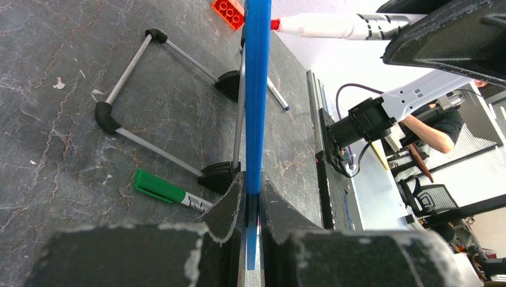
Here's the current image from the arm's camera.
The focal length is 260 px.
Where does the green marker sit laterally compared with the fingertips? Reply in plain English.

Close to 0.078 meters to the left.

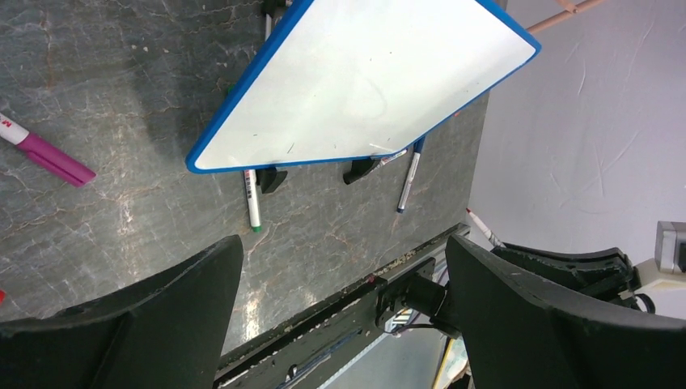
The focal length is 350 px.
Where does the pink marker sit laterally compared with the fingertips? Reply in plain English.

Close to 0.176 meters to the left.

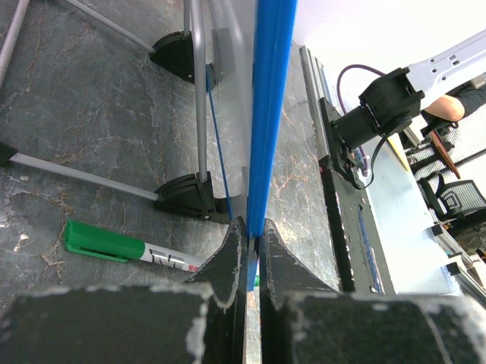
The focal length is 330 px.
Where does the green marker @ (x=89, y=240) sit laterally compared with the fingertips? Reply in plain English.

Close to 0.085 meters to the left.

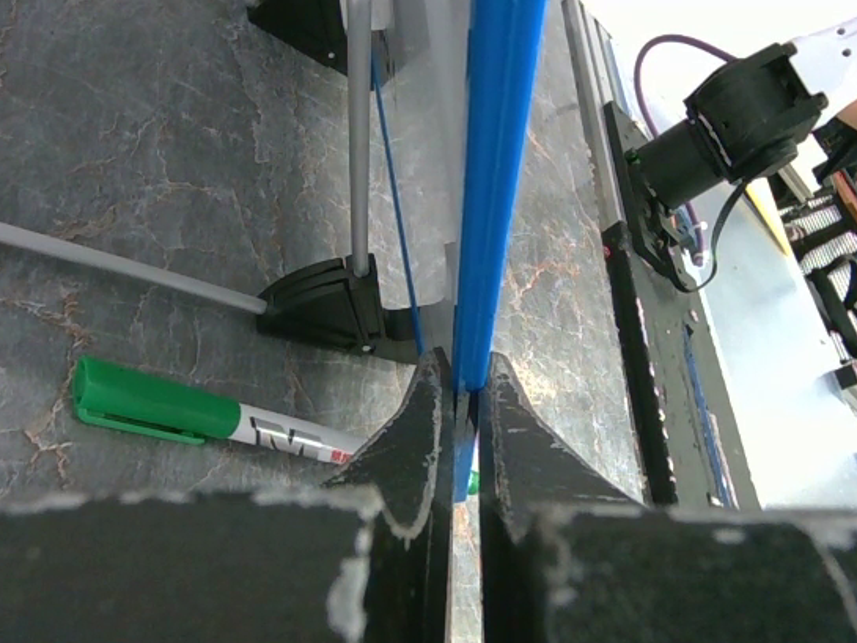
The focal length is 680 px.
Where does the green marker @ (x=128, y=401) sit laterally compared with the fingertips? Reply in plain English.

Close to 0.084 meters to the left.

